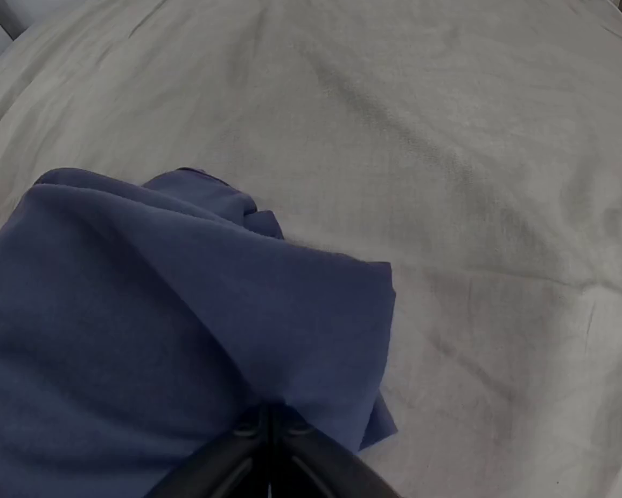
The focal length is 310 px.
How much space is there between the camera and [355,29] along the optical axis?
20.1cm

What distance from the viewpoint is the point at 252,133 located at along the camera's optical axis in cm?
16.0

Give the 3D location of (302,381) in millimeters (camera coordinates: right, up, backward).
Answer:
(-2, -43, -94)

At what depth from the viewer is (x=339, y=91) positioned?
0.554 ft

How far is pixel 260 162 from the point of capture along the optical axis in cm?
15.1

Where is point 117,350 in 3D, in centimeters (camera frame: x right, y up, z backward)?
(-6.8, -3.5, -8.9)

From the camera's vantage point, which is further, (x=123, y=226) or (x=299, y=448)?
(x=123, y=226)

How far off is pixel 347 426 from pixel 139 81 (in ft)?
0.887

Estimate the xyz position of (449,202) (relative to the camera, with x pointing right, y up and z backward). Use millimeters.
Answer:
(66, 23, -136)

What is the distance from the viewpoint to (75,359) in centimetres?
8.5

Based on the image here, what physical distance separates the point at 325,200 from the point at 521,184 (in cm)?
10.6

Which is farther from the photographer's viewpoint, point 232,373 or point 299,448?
point 232,373

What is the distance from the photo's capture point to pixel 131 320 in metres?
0.093

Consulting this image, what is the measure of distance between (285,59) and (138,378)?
207 mm

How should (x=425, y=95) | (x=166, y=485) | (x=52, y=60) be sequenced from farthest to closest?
(x=52, y=60) > (x=425, y=95) > (x=166, y=485)

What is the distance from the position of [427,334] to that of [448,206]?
0.060 meters

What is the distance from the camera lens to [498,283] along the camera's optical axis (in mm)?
119

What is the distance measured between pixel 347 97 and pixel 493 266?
0.119 m

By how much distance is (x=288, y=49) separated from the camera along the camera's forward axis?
0.626 ft

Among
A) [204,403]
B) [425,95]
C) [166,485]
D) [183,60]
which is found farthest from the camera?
[183,60]

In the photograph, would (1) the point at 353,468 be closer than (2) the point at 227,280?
Yes

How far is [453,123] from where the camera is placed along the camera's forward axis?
156 mm

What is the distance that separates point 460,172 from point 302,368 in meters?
0.120
